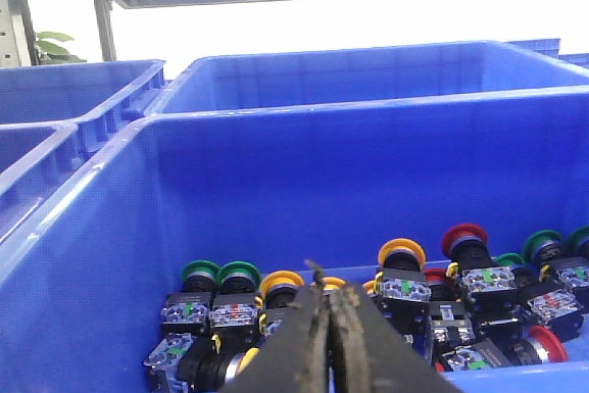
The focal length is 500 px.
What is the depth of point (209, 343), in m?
0.353
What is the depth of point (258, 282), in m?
0.434
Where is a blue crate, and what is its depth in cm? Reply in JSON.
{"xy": [386, 72], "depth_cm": 73.2}
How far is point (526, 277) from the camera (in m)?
0.408
